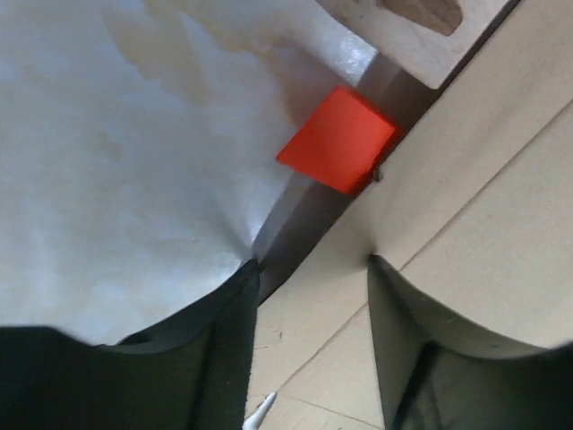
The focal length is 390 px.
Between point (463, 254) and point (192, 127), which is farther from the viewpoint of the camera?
point (463, 254)

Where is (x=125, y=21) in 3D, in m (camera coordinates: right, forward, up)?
(-0.037, 0.091, 0.044)

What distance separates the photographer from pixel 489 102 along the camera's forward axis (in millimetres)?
113

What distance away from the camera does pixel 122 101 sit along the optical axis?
10.3 cm

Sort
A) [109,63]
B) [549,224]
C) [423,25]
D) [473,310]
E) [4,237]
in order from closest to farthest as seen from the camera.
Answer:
[423,25], [109,63], [4,237], [549,224], [473,310]

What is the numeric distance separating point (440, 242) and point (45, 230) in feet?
0.445

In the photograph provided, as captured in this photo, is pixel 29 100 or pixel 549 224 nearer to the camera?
pixel 29 100

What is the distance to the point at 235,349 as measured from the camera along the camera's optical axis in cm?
10.0

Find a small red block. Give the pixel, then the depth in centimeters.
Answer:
(336, 138), 11.5 centimeters

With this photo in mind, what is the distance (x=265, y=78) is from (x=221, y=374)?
0.075 m

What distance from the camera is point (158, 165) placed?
11.6cm

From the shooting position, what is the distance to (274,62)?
0.103m

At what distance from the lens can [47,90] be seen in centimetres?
9.8

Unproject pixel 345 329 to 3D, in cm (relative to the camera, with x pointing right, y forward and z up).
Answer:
(2.7, 17.3, -5.1)

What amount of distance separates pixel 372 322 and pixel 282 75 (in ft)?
0.277

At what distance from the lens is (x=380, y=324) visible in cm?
11.1

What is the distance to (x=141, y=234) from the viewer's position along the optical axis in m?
0.132

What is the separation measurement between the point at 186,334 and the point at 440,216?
0.100 metres
